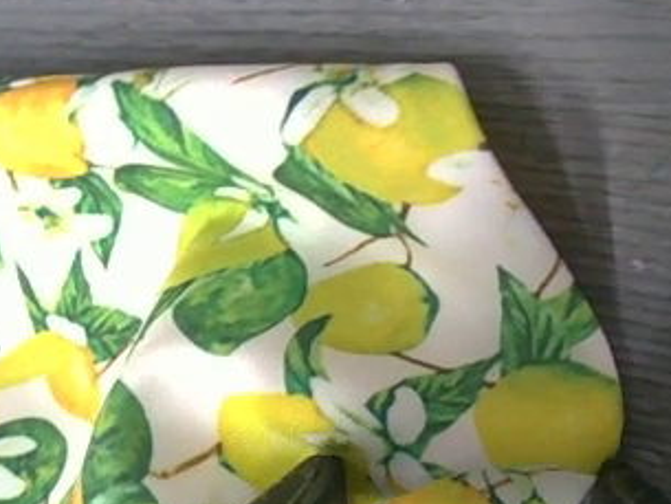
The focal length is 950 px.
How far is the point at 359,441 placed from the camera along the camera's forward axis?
13.9 centimetres

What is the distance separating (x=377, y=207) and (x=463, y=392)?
0.029m

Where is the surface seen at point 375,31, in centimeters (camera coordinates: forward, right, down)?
(15.0, 0.7, -3.3)

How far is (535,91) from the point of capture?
13.5 cm

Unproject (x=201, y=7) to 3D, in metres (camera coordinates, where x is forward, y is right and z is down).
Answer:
(0.171, -0.021, -0.040)

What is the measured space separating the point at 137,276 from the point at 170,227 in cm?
1.3

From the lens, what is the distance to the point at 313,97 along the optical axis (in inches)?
5.45

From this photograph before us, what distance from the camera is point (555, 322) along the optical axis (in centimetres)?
13.3

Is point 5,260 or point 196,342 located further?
point 5,260

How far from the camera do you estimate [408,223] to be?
135 millimetres

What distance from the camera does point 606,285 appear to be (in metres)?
0.135

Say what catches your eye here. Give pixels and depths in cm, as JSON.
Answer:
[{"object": "skirt", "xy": [1, 269], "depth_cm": 18.1}]

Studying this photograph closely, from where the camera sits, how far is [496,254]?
5.23 inches

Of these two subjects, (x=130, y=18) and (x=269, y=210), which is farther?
(x=130, y=18)

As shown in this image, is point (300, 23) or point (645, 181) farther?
point (300, 23)

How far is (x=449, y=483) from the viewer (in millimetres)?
139

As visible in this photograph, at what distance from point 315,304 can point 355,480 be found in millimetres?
27

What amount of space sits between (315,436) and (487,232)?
0.129 ft
